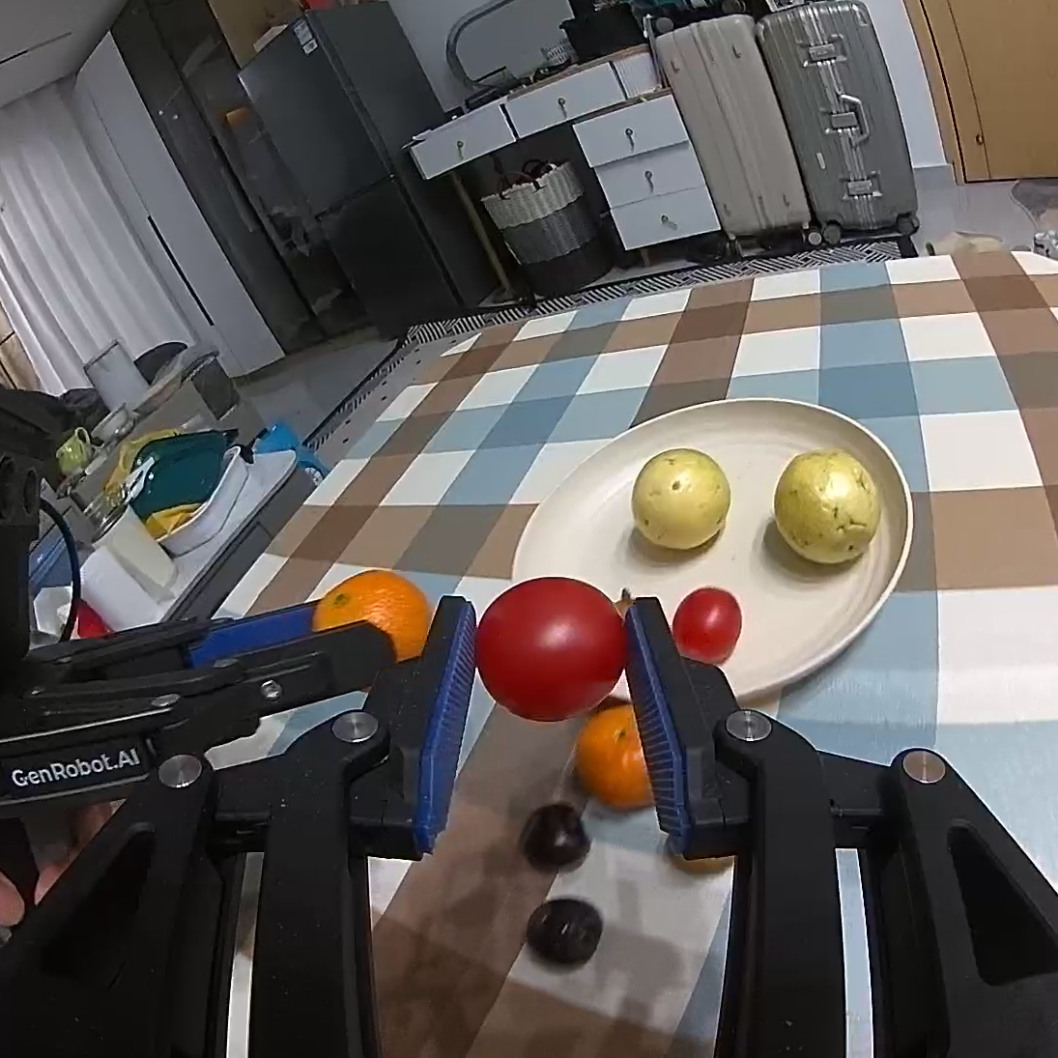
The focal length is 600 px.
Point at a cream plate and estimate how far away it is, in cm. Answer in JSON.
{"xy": [801, 611], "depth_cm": 23.8}
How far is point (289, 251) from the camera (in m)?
2.81
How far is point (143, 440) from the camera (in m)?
0.92
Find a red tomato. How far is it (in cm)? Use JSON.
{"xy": [549, 641], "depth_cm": 11.0}
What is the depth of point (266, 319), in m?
3.22
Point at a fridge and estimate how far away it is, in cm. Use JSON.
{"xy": [339, 92], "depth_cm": 190.6}
